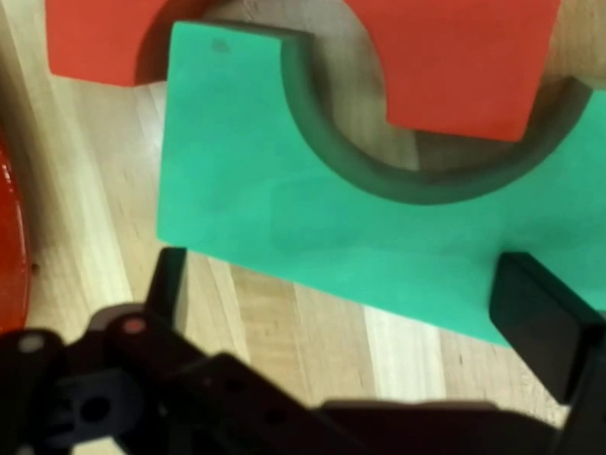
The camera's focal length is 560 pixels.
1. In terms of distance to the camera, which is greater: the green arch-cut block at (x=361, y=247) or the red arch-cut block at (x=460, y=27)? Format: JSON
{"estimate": "green arch-cut block"}
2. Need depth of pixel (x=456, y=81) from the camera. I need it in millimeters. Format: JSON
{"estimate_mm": 151}
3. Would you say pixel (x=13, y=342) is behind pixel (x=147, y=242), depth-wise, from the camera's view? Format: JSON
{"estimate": false}
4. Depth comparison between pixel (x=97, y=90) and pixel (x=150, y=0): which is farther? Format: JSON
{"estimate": "pixel (x=97, y=90)"}
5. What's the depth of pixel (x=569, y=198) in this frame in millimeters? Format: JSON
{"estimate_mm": 156}
